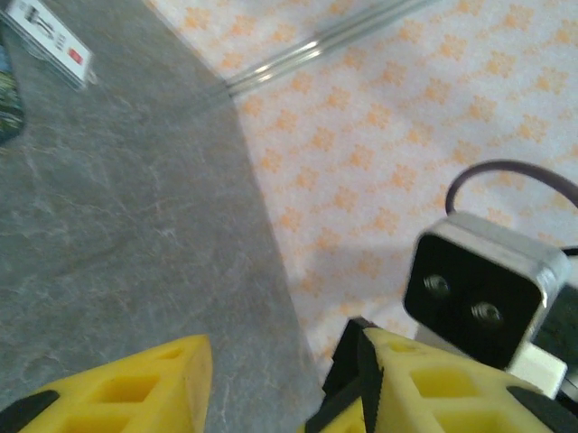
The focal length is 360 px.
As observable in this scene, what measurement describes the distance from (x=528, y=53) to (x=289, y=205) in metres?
0.549

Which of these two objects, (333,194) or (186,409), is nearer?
(186,409)

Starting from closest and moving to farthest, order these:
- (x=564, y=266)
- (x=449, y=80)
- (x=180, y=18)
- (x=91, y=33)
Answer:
(x=564, y=266) → (x=91, y=33) → (x=180, y=18) → (x=449, y=80)

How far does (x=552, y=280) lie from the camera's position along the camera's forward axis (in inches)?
3.99

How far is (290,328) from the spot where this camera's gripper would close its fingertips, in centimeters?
55.3

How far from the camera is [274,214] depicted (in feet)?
2.565

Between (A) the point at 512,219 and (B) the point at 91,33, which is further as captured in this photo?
(A) the point at 512,219

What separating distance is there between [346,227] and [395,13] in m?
0.455

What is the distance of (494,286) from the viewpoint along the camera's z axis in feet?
0.362

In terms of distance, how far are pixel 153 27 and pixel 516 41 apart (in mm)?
667

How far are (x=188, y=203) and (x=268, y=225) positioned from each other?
307 millimetres

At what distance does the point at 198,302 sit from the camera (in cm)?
38.1

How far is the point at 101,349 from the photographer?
0.808ft

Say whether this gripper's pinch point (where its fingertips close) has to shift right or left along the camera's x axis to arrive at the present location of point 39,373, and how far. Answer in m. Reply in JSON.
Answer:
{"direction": "left", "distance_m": 0.142}

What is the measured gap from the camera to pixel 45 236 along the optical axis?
0.236 meters

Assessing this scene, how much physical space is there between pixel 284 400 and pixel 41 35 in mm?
496

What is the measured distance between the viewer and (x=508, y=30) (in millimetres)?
688

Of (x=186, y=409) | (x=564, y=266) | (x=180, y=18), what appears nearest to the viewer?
(x=186, y=409)

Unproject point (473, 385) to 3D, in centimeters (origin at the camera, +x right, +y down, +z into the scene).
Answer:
(3.4, 3.0, 6.3)

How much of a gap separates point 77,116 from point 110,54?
0.125 metres

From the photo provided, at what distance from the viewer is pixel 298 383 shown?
569mm

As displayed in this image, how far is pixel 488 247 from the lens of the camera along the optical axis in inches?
4.41

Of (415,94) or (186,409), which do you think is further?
(415,94)

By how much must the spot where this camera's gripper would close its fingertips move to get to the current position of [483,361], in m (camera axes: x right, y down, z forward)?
(0.068, 0.016, 0.029)

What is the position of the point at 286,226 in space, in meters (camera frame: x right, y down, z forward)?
(0.005, 0.021, 0.770)

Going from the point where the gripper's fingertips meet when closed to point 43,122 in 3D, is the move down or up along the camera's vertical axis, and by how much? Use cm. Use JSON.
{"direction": "up", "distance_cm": 10.7}

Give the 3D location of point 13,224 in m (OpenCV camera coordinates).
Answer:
(-0.168, 0.004, 0.219)
